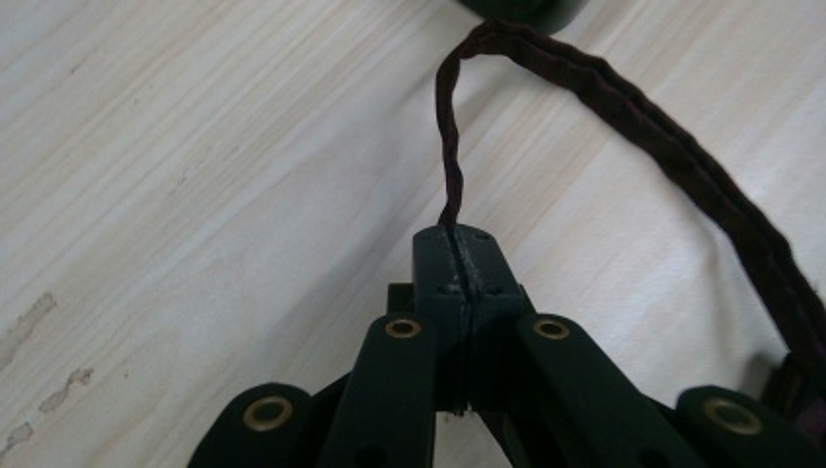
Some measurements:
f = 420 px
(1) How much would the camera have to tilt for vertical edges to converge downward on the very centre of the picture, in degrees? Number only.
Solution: 9
